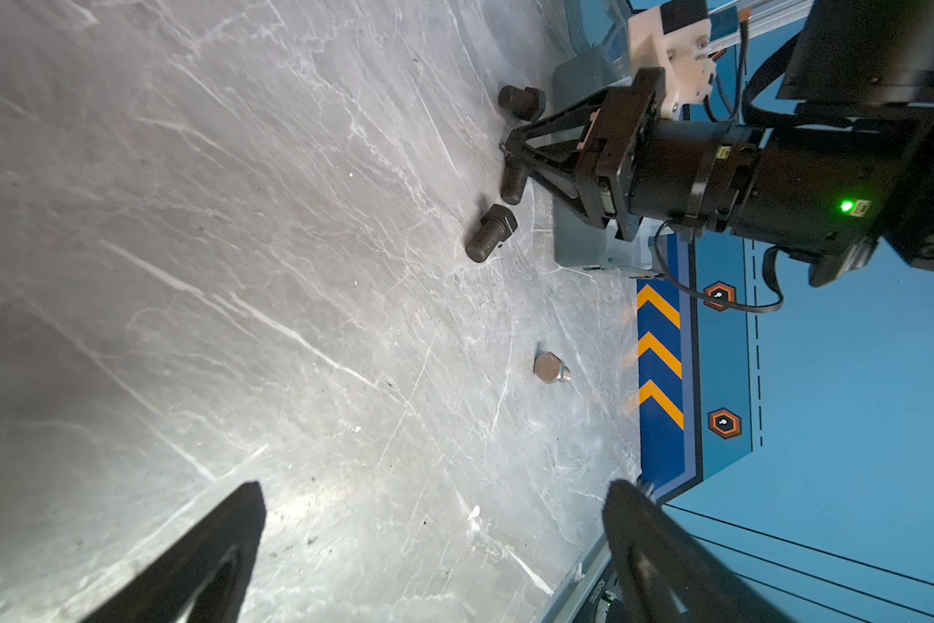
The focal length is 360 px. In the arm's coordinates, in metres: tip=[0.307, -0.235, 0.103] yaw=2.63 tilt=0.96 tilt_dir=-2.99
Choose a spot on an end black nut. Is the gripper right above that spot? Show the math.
End black nut: at (499, 224)
Where the gripper would land: (276, 436)
Gap right in the image ≈ 0.146 m
Gap up in the image ≈ 0.110 m
Image right, in the arm's axes = (cos(yaw), sin(yaw)) = (cos(2.63), sin(2.63)) = (-0.872, 0.490)
Image up, in the arm's axes = (-sin(yaw), cos(yaw)) = (-0.490, -0.872)
Move = gap right · image right + gap up · image up = 0.146 · (-0.872, 0.490) + 0.110 · (-0.490, -0.872) = (-0.181, -0.024) m
New position = tip + move = (0.307, -0.235) + (-0.181, -0.024) = (0.126, -0.259) m
Distance to move = √((-0.181)² + (-0.024)²) = 0.183 m
Lined up (within 0.02 m)? 0.183 ≥ 0.02, so no
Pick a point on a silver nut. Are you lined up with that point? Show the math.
Silver nut: at (549, 367)
Where the gripper would land: (276, 436)
Gap right in the image ≈ 0.241 m
Gap up in the image ≈ 0.007 m
Image right, in the arm's axes = (cos(yaw), sin(yaw)) = (cos(2.63), sin(2.63)) = (-0.872, 0.490)
Image up, in the arm's axes = (-sin(yaw), cos(yaw)) = (-0.490, -0.872)
Move = gap right · image right + gap up · image up = 0.241 · (-0.872, 0.490) + 0.007 · (-0.490, -0.872) = (-0.214, 0.112) m
New position = tip + move = (0.307, -0.235) + (-0.214, 0.112) = (0.093, -0.123) m
Distance to move = √((-0.214)² + 0.112²) = 0.242 m
Lined up (within 0.02 m)? 0.242 ≥ 0.02, so no
